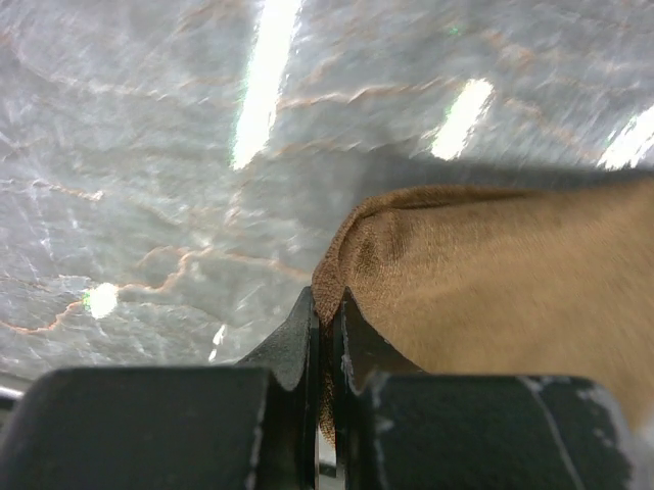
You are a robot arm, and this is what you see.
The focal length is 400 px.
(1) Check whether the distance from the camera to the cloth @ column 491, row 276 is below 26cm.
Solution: Yes.
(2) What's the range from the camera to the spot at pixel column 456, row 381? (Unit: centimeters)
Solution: It's about 3.3cm away.
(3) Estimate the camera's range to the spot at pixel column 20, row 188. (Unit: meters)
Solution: Depth: 0.200m.
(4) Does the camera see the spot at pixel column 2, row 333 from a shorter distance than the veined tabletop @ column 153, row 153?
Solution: No.
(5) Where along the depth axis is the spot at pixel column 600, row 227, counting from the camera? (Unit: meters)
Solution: Approximately 0.170m.
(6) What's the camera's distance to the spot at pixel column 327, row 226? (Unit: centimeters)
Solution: 19.5cm, roughly.
